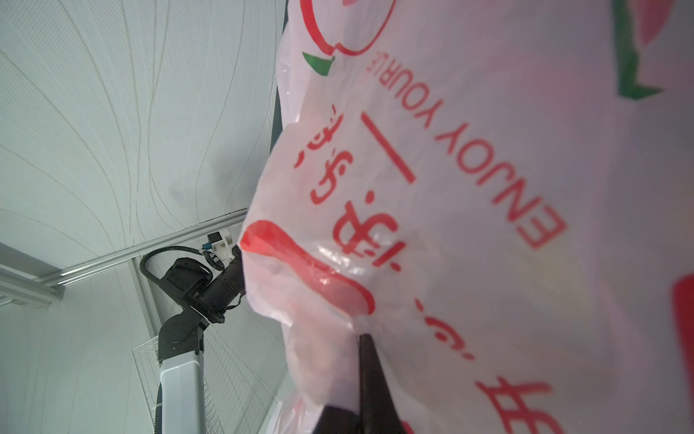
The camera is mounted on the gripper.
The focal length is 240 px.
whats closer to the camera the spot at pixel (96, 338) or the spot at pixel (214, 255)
spot at pixel (214, 255)
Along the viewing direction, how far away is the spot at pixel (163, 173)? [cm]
57.0
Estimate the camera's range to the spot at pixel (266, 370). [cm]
74.7
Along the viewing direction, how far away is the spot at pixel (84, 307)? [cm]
64.8
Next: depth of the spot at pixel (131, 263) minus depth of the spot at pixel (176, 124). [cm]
23.2
